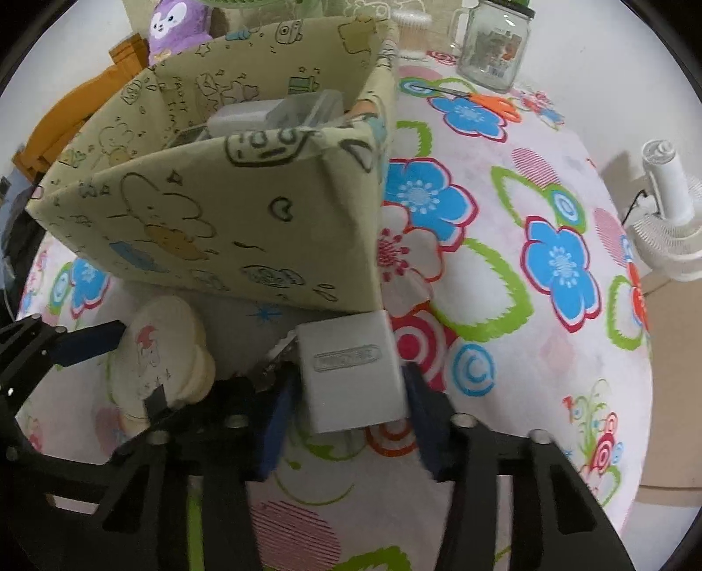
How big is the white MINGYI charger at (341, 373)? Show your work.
True size ≈ 4.0 cm
Endpoints: (302, 380), (400, 363)
Apparent size = √((400 − 302)² + (380 − 363)²) = 99 px
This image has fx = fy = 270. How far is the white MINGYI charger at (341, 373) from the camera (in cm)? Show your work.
Depth = focal length × true size / apparent size = 270 × 4.0 / 99 = 10.9 cm
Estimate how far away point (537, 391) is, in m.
0.118
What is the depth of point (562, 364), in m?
0.122
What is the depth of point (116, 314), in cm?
14.0
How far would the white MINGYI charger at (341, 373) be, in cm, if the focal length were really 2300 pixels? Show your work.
Depth = focal length × true size / apparent size = 2300 × 4.0 / 99 = 92.9 cm
